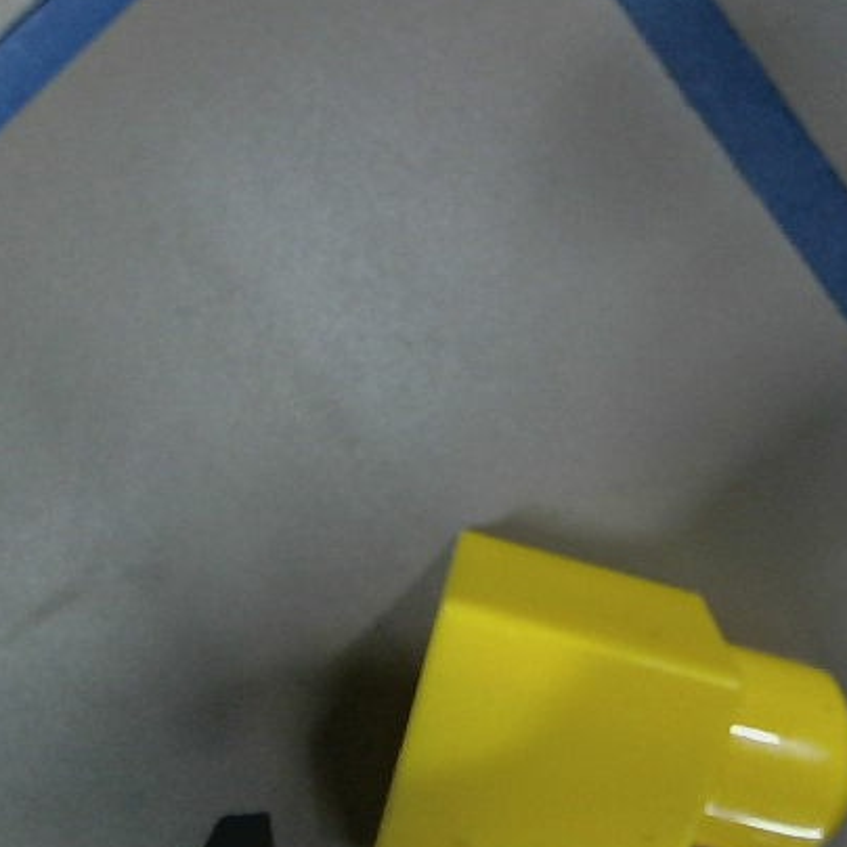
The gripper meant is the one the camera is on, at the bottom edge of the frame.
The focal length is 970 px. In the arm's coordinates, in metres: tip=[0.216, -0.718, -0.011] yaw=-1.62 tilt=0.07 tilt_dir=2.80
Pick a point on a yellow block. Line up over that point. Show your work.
Yellow block: at (577, 789)
Spot straight below the gripper: (575, 828)
Offset right in the image ≈ -0.001 m
Offset up in the image ≈ 0.028 m
Image right, in the arm's axes = (cos(yaw), sin(yaw)) = (cos(-1.62), sin(-1.62)) = (-0.049, -0.999)
Image up, in the arm's axes = (-sin(yaw), cos(yaw)) = (0.999, -0.049)
Move = offset right · image right + offset up · image up = -0.001 · (-0.049, -0.999) + 0.028 · (0.999, -0.049) = (0.028, 0.000) m
New position = tip + move = (0.216, -0.718) + (0.028, 0.000) = (0.244, -0.718) m
Distance to move = √(0.028² + 0.000²) = 0.028 m
Lined up before the move (within 0.02 m)? 0.028 ≥ 0.02, so no
